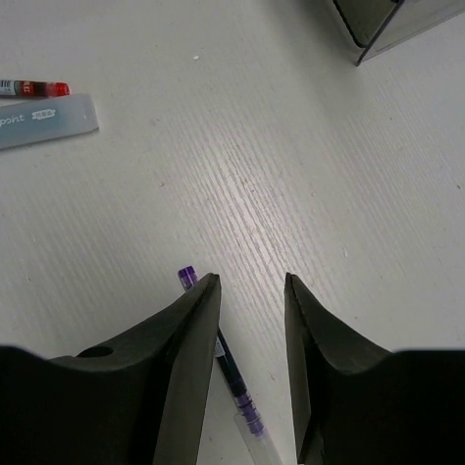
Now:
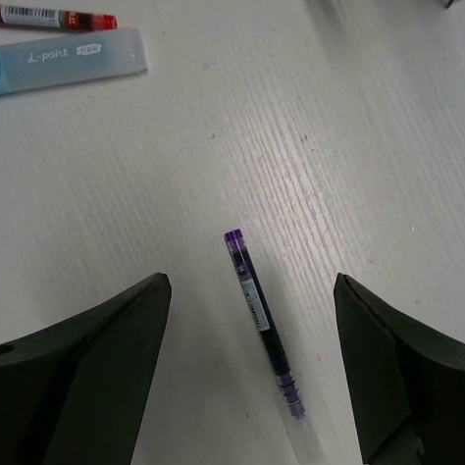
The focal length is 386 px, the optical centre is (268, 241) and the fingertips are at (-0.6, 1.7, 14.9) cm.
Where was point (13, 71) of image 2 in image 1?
out of view
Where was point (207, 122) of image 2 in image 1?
[156, 172]
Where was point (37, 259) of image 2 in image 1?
out of view
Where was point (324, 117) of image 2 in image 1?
[260, 161]
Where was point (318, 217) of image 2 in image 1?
[262, 249]
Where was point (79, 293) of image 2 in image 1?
[42, 338]
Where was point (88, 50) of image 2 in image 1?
[43, 115]
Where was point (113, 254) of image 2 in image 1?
[74, 298]
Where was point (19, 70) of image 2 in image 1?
out of view
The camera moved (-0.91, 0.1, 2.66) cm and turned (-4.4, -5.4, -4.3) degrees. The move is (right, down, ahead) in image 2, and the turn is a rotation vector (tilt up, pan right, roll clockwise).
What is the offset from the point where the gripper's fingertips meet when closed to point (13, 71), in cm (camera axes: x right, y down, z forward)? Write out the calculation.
In image 1: out of view, so can't triangulate
Depth by eye: about 20.0 cm
Right of the camera: about -13.4 cm
Down from the camera: about -9.0 cm
From the fingertips = (right, down, depth) - fingertips = (-13.4, -9.0, 20.0) - (-0.6, 1.7, 14.9) = (-12.8, -10.7, 5.1) cm
Is that point where the fingertips would close? no
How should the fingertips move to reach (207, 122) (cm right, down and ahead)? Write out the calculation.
In image 1: (156, 172)
Lens distortion: small
With the camera's turn undone = (156, 172) rotated by (4.4, 5.4, 4.3) degrees = (199, 136)
Parallax in y = 136 - 122 = 14 px
Pixels from centre = 136 - 241 = -105 px
Depth = (focal length * move down - pixels from centre * move ahead) / parallax = (386 * 0.1 - (-105) * 2.66) / 14 = (38.6 - (-279.3)) / 14 = 317.9 / 14 = 22.7 cm
Right of the camera = (x - centre x) * depth / focal length = (207 - 268) * 22.7 / 386 = -3.6 cm
Down from the camera = (y - centre y) * depth / focal length = (122 - 241) * 22.7 / 386 = -7.0 cm
From the fingertips = (right, down, depth) - fingertips = (-3.6, -7.0, 22.7) - (-0.6, 1.7, 14.9) = (-3.0, -8.7, 7.8) cm
Is that point where the fingertips would close? no
